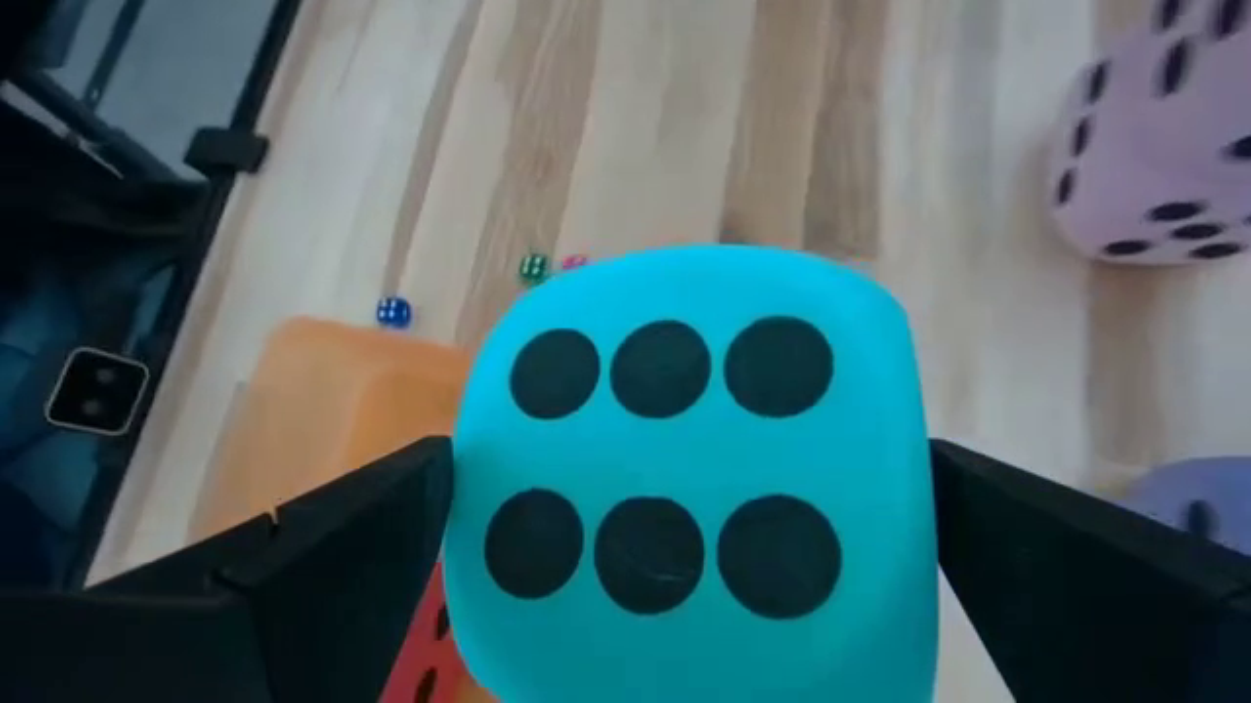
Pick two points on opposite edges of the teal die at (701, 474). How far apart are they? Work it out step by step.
Physical span ≈ 7.3 cm
Endpoints: (456, 474), (929, 474)
Span in pixels = 929 − 456 = 473 px
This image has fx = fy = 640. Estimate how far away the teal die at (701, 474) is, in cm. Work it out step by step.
Distance = focal length × physical span / span in pixels = 640 × 7.3 / 473 = 9.9 cm
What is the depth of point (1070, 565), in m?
0.07
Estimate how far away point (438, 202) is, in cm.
38.1
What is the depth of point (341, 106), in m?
0.42
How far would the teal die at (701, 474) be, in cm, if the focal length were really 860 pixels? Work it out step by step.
Distance = focal length × physical span / span in pixels = 860 × 7.3 / 473 = 13.3 cm
